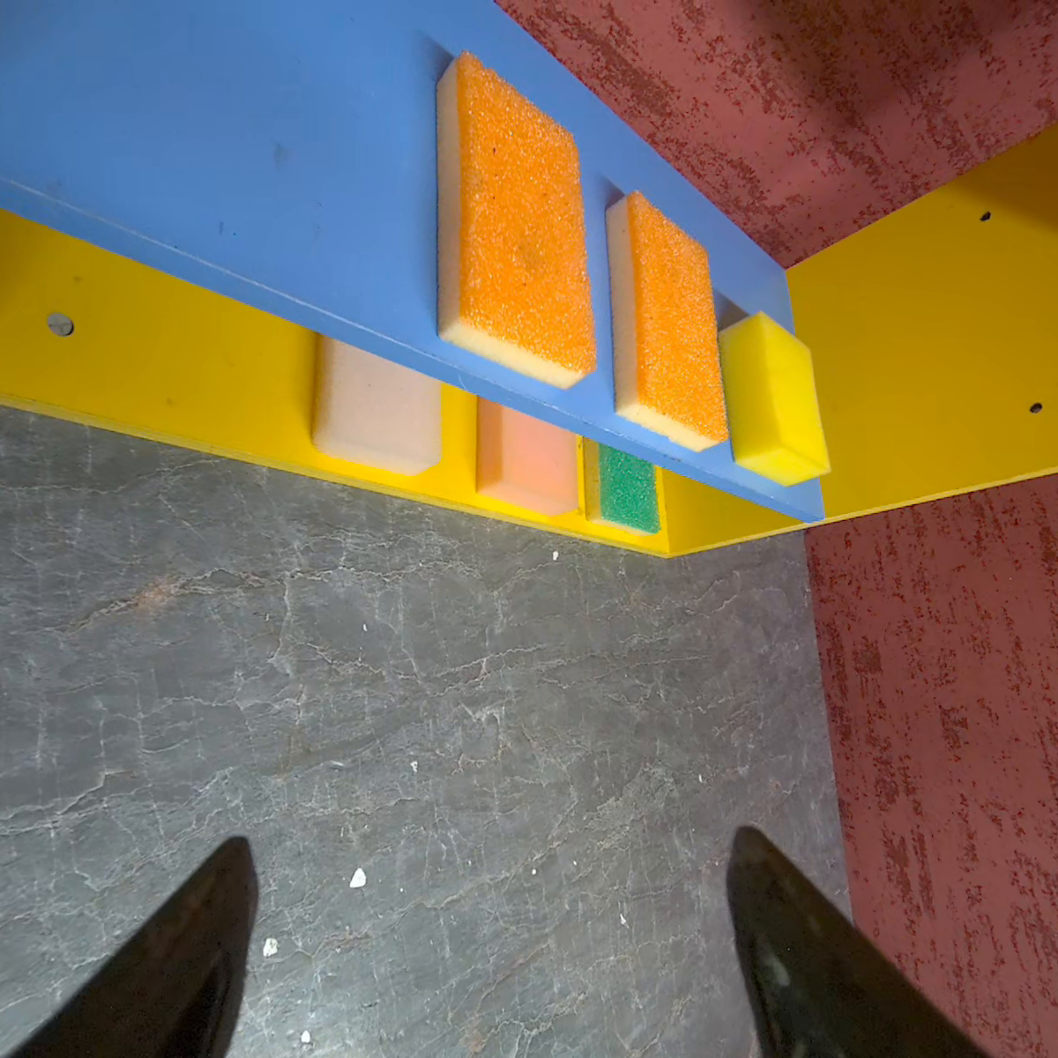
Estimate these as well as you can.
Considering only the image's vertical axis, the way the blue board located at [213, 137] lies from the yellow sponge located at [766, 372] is up.
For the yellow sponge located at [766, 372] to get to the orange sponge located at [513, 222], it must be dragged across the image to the left.
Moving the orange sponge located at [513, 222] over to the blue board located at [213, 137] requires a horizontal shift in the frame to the left.
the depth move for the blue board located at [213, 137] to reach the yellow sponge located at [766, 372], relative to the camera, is farther
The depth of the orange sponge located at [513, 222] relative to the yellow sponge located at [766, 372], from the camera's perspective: closer.
